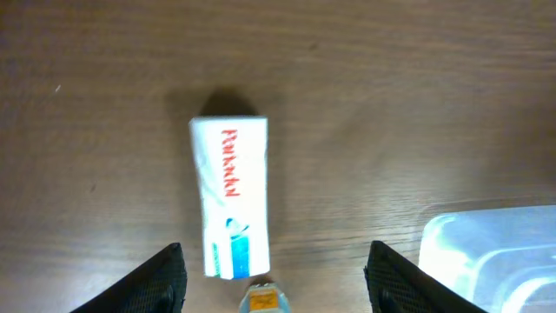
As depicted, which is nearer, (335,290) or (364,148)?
(364,148)

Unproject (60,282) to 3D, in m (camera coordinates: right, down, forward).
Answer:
(-0.187, 0.107, 0.239)

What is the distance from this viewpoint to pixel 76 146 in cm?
21.4

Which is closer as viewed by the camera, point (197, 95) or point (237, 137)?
point (237, 137)

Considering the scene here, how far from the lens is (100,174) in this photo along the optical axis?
22.1cm

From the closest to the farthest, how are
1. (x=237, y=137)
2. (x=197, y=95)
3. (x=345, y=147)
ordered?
(x=237, y=137)
(x=197, y=95)
(x=345, y=147)

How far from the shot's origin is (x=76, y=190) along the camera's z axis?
222 mm

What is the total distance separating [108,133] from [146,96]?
4.1 cm

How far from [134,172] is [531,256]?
0.935ft

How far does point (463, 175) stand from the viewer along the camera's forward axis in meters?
0.252

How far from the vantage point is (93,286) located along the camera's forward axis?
24.3 cm

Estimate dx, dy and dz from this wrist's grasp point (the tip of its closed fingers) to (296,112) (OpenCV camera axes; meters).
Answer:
(0.015, -0.069, 0.129)

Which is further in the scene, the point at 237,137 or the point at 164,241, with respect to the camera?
the point at 164,241

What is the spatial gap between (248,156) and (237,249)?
72mm

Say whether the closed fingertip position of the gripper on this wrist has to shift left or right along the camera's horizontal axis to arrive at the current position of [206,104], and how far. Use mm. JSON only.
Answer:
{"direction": "left", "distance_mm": 55}

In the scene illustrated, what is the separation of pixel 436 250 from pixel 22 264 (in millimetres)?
363

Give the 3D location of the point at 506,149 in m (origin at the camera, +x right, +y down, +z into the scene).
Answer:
(0.203, -0.006, 0.249)

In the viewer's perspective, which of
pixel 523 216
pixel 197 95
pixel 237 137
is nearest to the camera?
pixel 237 137

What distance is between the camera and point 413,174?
247 millimetres

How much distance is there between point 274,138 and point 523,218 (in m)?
0.253

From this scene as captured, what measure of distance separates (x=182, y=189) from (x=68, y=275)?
0.126 metres

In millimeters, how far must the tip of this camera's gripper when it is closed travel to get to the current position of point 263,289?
174

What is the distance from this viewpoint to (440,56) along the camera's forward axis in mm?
224

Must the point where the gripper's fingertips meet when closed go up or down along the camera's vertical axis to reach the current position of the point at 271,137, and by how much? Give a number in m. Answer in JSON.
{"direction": "up", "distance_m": 0.049}

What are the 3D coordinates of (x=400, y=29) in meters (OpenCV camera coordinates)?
(0.094, -0.099, 0.216)

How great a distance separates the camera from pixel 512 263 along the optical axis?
0.174m

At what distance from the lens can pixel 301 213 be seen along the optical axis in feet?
0.804
